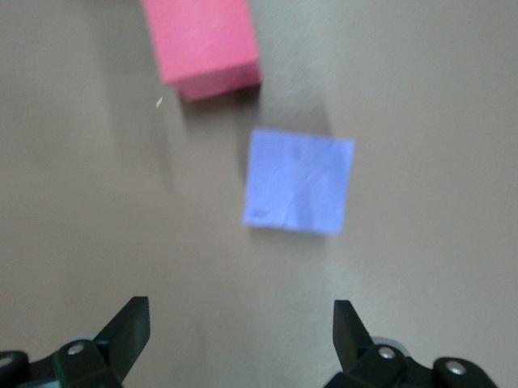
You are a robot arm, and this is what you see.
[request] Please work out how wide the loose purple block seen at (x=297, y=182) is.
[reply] 62 mm
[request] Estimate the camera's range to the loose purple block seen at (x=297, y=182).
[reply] 194 mm
